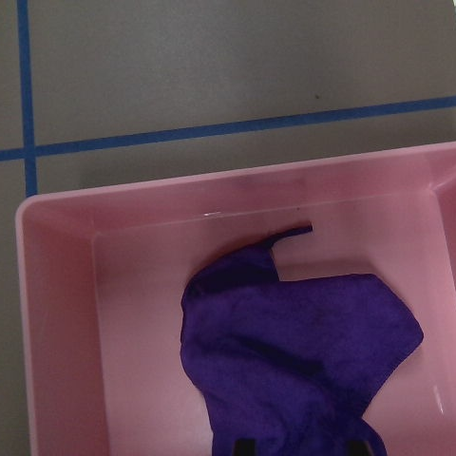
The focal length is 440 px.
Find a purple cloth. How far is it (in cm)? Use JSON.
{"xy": [300, 351], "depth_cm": 34.6}
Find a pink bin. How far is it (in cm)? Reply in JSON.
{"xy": [53, 314], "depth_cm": 29.7}
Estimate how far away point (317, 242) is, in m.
0.378
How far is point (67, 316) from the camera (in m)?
0.315
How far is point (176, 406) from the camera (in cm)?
35.7
